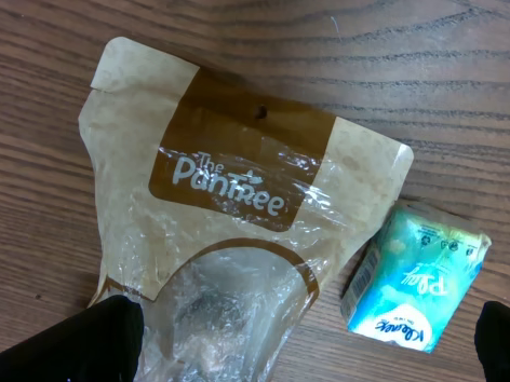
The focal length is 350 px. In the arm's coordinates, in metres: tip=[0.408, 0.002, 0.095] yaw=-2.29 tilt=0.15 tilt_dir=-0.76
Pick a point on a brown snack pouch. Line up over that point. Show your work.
Brown snack pouch: pixel (229, 214)
Where the gripper would land: (303, 212)
Offset right in the image ~ -0.035 m
Offset up in the image ~ 0.000 m
Image right, in the arm's axes = (cos(yaw), sin(yaw)) = (cos(-2.29), sin(-2.29)) = (-0.659, -0.752)
Image up, in the arm's axes = (-sin(yaw), cos(yaw)) = (0.752, -0.659)
Move = offset right * image right + offset up * image up = -0.035 * (-0.659, -0.752) + 0.000 * (0.752, -0.659) = (0.023, 0.026) m
Goal = tip + move = (0.408, 0.002) + (0.023, 0.026) = (0.431, 0.028) m
Distance to move = sqrt(0.023**2 + 0.026**2) = 0.035 m
Lined up before the move (within 0.02 m)? 0.035 >= 0.02, so no
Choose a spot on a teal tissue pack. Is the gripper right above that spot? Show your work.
Teal tissue pack: pixel (418, 284)
Where the gripper would land: (303, 212)
Offset right in the image ~ 0.059 m
Offset up in the image ~ -0.036 m
Image right, in the arm's axes = (cos(yaw), sin(yaw)) = (cos(-2.29), sin(-2.29)) = (-0.659, -0.752)
Image up, in the arm's axes = (-sin(yaw), cos(yaw)) = (0.752, -0.659)
Move = offset right * image right + offset up * image up = 0.059 * (-0.659, -0.752) + (-0.036) * (0.752, -0.659) = (-0.066, -0.021) m
Goal = tip + move = (0.408, 0.002) + (-0.066, -0.021) = (0.342, -0.019) m
Distance to move = sqrt((-0.066)**2 + (-0.021)**2) = 0.069 m
Lined up (within 0.02 m)? 0.069 >= 0.02, so no
